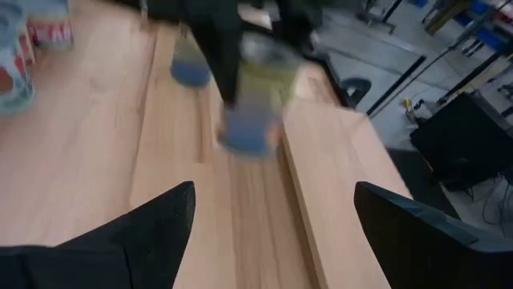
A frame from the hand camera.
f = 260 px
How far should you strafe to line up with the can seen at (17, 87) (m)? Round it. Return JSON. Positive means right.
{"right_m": -0.26}

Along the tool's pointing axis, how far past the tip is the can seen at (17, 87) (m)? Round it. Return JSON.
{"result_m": 0.18}

